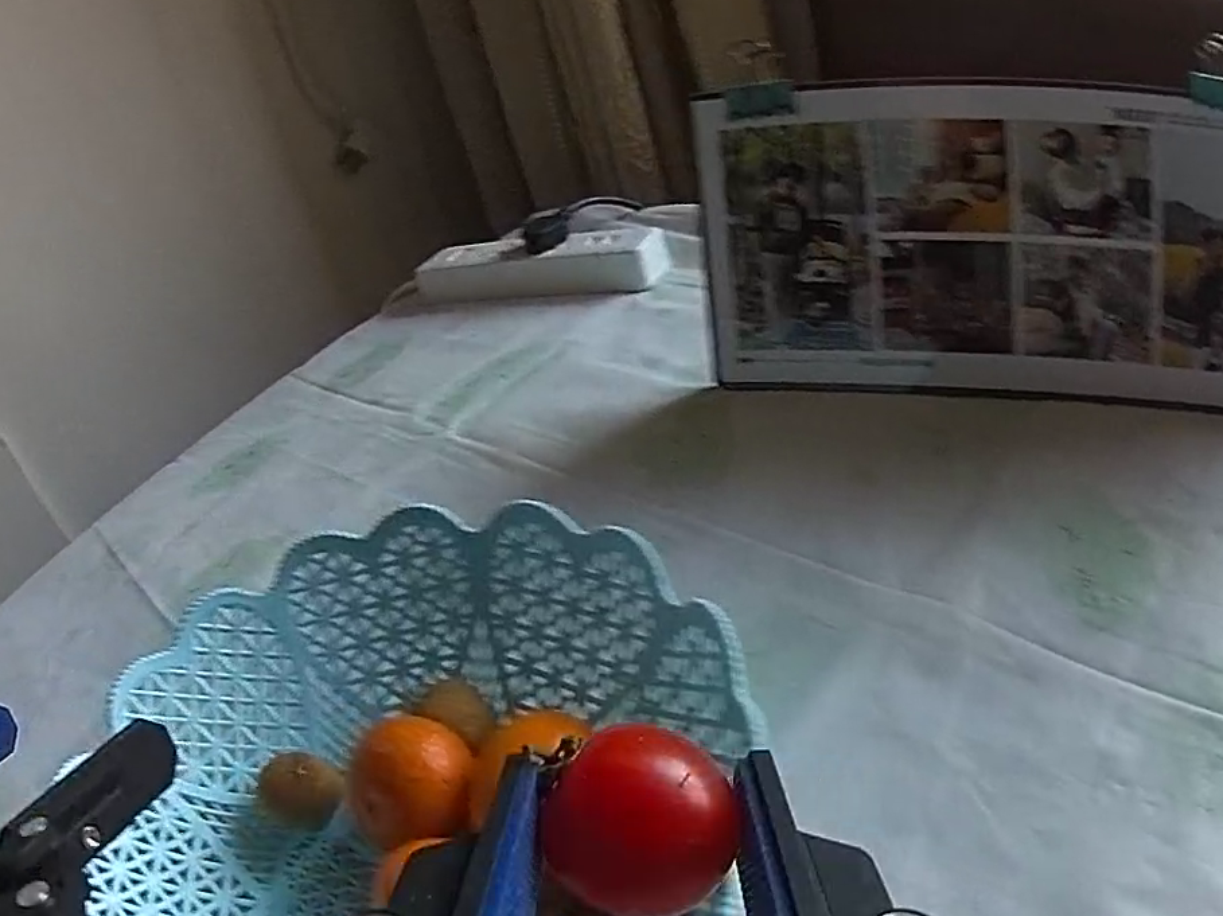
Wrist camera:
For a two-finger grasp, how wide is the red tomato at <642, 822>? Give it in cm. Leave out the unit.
2.8
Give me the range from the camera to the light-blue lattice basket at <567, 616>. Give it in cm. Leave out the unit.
25.9
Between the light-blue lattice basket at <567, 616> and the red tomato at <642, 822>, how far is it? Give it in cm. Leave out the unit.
15.3
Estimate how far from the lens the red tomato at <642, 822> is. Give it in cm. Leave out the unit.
10.8
